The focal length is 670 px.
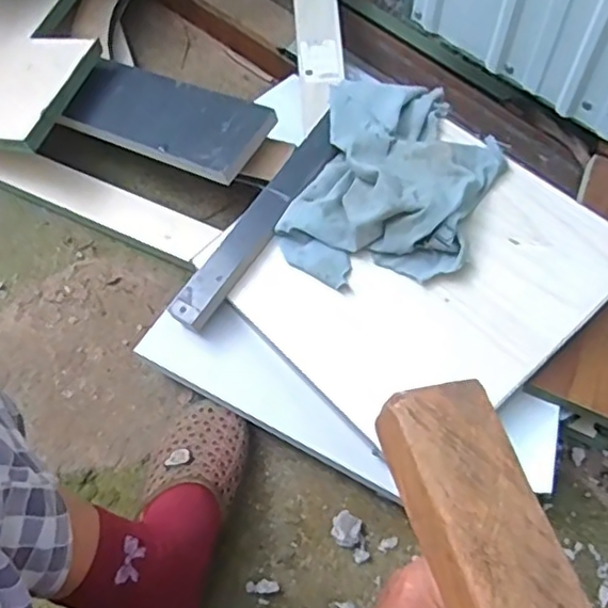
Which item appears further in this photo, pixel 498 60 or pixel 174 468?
pixel 498 60

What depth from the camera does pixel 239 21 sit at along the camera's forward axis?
3.054 feet

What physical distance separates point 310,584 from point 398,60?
0.610 m

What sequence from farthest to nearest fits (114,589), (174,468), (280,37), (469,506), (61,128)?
(280,37) > (61,128) > (174,468) > (114,589) > (469,506)

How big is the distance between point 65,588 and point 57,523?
5.3cm

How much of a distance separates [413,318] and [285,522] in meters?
0.213

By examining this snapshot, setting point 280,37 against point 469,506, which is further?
point 280,37

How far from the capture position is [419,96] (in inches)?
27.51

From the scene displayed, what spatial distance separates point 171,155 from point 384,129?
218mm

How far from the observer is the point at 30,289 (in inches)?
28.16

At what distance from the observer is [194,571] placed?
50.8 centimetres

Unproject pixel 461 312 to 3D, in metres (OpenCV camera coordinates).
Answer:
(0.136, 0.007, 0.581)

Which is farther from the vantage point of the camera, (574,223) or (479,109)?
(479,109)

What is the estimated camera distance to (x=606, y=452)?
24.30 inches

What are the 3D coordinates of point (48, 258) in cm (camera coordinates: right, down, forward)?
(-28.0, -4.9, 73.4)

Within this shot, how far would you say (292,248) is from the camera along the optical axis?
631 mm

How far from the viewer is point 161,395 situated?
2.134 feet

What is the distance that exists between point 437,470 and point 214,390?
332 mm

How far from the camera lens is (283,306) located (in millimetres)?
617

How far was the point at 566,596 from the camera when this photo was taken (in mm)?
289

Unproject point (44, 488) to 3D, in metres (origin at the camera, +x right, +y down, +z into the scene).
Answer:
(-0.153, 0.109, 0.391)

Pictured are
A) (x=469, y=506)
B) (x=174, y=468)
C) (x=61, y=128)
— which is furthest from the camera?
(x=61, y=128)

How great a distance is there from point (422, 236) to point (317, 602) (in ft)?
1.066
